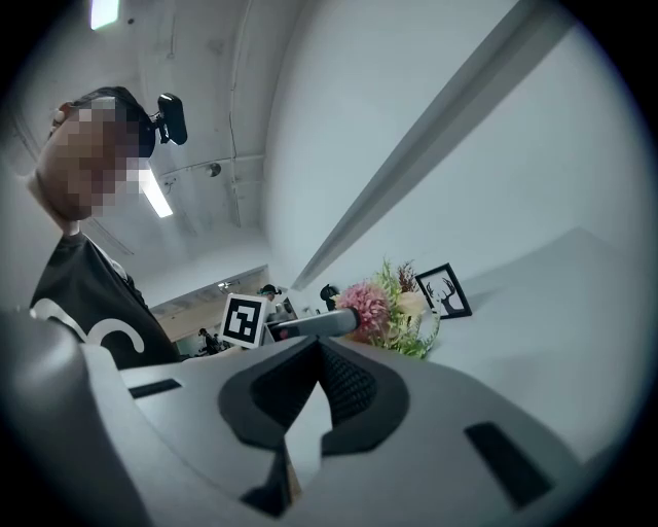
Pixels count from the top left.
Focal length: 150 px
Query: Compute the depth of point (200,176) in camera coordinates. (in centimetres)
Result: Maybe 168.5 centimetres.
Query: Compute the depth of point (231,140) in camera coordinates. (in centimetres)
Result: Point (231,140) sits about 130.9 centimetres away.
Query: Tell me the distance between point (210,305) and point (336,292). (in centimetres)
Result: Straight line: 503.4 centimetres.
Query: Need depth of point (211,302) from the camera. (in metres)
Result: The depth is 4.650 metres.
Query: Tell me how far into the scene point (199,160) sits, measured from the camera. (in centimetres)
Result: Around 144.8 centimetres.
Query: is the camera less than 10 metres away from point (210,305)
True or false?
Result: true
